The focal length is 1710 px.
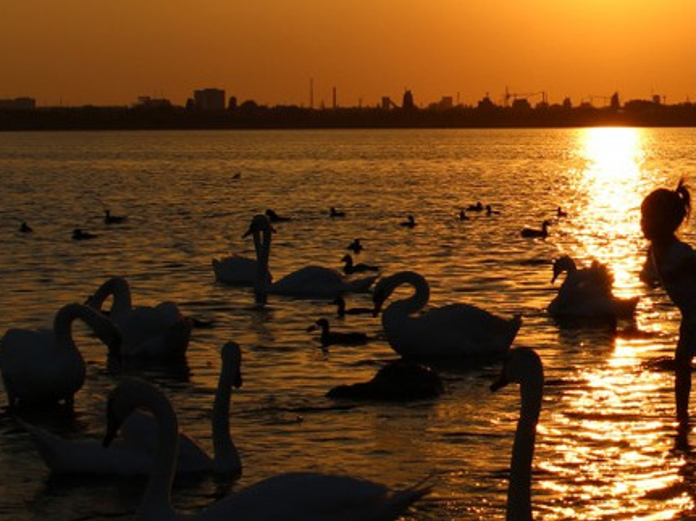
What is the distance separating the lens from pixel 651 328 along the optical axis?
2234 centimetres

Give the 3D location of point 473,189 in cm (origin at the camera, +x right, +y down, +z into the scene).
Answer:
(573, -323, 7783)

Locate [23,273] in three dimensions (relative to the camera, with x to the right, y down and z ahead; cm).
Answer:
(-588, 23, 3117)

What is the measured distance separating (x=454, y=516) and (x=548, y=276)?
64.8ft

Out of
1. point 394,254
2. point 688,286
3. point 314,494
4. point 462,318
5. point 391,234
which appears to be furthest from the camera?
point 391,234

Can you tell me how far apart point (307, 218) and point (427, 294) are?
32593 mm

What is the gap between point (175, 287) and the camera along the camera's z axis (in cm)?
2894

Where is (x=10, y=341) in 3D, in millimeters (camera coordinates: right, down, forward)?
(-3097, 741, 15801)

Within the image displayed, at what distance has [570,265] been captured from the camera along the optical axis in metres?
24.2

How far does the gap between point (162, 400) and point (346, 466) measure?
2.41m

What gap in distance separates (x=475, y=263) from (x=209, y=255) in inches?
235

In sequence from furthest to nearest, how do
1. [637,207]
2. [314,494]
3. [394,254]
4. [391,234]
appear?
[637,207] > [391,234] > [394,254] > [314,494]

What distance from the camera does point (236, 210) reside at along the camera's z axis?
186 ft

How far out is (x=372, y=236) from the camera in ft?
143

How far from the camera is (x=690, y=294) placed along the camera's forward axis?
1378 cm

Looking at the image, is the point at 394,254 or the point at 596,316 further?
the point at 394,254

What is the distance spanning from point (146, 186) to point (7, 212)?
76.8ft

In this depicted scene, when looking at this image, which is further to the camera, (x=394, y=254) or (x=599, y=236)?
(x=599, y=236)

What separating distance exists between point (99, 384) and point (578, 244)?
83.0ft

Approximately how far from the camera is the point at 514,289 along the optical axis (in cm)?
2823

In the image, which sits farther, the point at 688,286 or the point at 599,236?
the point at 599,236

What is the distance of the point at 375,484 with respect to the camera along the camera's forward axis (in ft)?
35.5

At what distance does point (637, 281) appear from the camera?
30530mm
